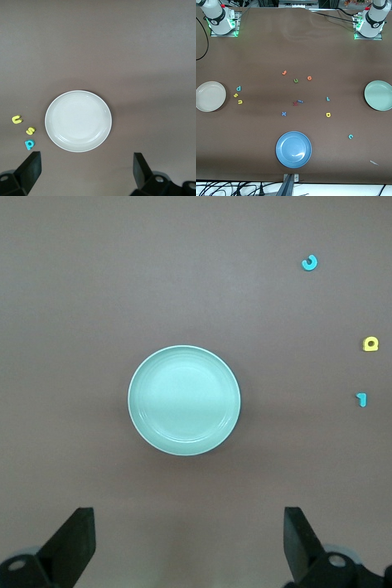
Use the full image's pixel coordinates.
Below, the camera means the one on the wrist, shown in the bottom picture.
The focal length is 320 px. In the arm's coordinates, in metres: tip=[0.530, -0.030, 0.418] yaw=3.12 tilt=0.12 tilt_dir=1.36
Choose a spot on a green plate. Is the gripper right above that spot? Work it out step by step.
Green plate: at (184, 400)
Going straight down, the gripper lands at: (210, 379)
Offset right in the image ~ -0.047 m
Offset up in the image ~ -0.037 m
Image right, in the arm's axes = (cos(yaw), sin(yaw)) = (cos(3.12), sin(3.12)) = (-1.000, 0.022)
Image up, in the arm's axes = (-sin(yaw), cos(yaw)) = (-0.022, -1.000)
Move = offset right * image right + offset up * image up = -0.047 * (-1.000, 0.022) + (-0.037) * (-0.022, -1.000) = (0.048, 0.036) m
Goal = tip + move = (0.530, -0.030) + (0.048, 0.036) = (0.578, 0.006) m
Distance to move = sqrt(0.048**2 + 0.036**2) = 0.060 m
Lined up (within 0.02 m)? 0.060 >= 0.02, so no
